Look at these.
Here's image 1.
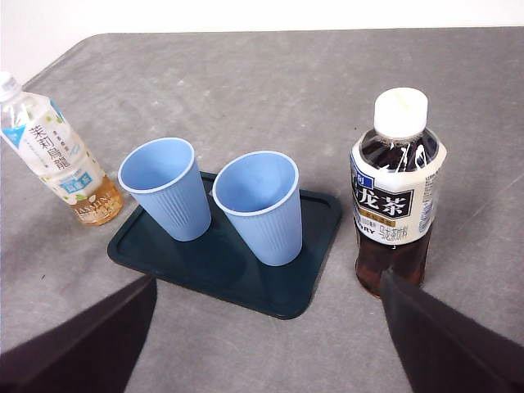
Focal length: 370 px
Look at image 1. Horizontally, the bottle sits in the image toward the left.
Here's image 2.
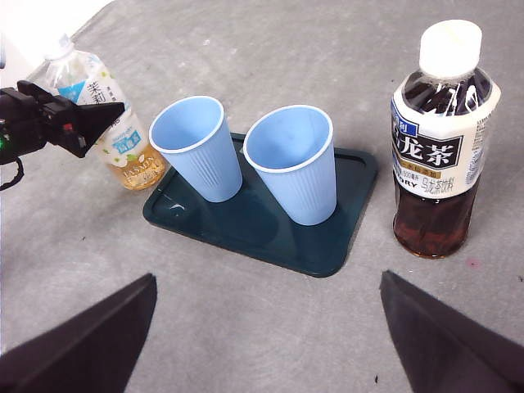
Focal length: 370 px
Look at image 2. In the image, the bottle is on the right.
